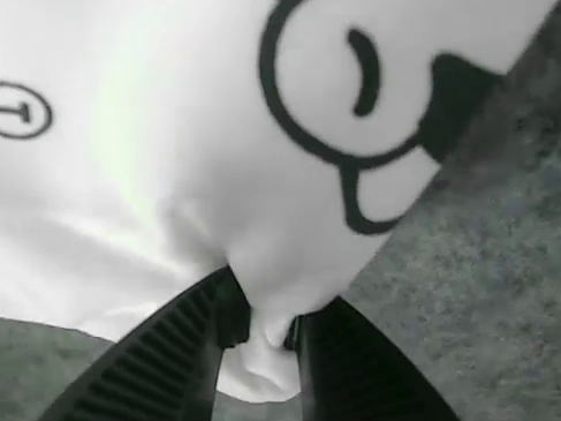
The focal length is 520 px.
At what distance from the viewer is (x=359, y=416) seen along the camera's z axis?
0.282ft

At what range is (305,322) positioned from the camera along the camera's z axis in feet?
0.37

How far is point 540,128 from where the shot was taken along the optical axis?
4.27 inches

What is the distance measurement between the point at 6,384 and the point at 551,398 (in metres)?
0.20

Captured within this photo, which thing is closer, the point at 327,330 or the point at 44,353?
the point at 327,330

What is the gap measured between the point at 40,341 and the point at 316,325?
0.343 feet

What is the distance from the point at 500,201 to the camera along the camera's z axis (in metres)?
0.12

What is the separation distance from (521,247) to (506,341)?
0.147ft

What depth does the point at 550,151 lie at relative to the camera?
0.11m

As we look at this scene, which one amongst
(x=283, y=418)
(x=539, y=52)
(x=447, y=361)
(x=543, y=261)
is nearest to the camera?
(x=539, y=52)

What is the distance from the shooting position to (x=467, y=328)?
0.16m

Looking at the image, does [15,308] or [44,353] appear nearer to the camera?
[15,308]

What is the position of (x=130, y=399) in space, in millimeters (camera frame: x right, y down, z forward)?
(-25, 31, 88)

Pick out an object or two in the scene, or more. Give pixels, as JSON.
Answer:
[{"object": "white shirt", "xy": [149, 95]}]

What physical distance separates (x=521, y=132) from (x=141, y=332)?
88 mm

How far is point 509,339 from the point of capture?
6.42 inches

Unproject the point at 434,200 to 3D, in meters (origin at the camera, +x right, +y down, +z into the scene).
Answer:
(0.037, -0.002, 0.123)

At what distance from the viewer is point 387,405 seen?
0.288 ft
